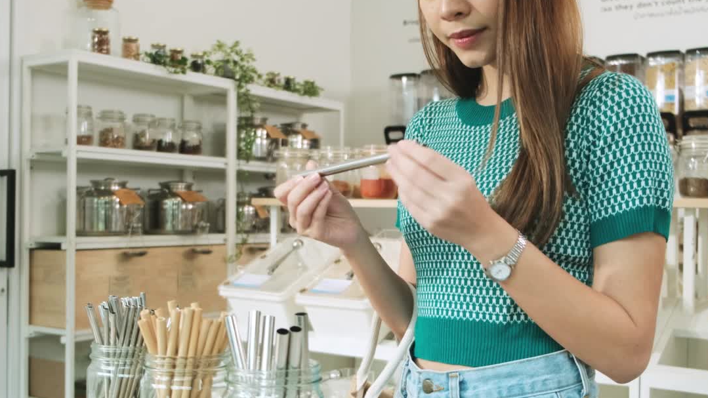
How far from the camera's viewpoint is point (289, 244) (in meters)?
2.73

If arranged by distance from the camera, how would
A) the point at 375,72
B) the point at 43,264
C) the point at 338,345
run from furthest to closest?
the point at 375,72 > the point at 43,264 > the point at 338,345

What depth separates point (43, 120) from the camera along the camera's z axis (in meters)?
3.43

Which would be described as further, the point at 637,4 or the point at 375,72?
the point at 375,72

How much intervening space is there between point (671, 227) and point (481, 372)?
1658 mm

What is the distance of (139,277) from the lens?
11.0 feet

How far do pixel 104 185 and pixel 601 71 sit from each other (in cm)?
282

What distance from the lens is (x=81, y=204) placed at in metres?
3.28

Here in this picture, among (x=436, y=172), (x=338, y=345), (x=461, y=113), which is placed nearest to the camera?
(x=436, y=172)

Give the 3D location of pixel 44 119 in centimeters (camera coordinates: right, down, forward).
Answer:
(-140, -36, 343)

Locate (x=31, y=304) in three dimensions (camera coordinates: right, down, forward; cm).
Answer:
(-140, 46, 329)

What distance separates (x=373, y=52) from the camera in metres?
5.29

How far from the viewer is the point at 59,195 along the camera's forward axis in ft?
11.5

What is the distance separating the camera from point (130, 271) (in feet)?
10.9

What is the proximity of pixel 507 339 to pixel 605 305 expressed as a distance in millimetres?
142

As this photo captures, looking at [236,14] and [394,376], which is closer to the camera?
[394,376]

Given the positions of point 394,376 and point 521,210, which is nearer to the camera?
point 521,210

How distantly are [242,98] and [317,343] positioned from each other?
2.00 m

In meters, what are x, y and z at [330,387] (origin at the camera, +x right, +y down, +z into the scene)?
(-0.07, 0.53, 2.10)

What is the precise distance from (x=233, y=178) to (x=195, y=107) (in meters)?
0.54

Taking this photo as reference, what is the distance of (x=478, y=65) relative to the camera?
98 centimetres

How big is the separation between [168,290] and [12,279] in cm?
66

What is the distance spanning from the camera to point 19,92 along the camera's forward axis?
10.8ft
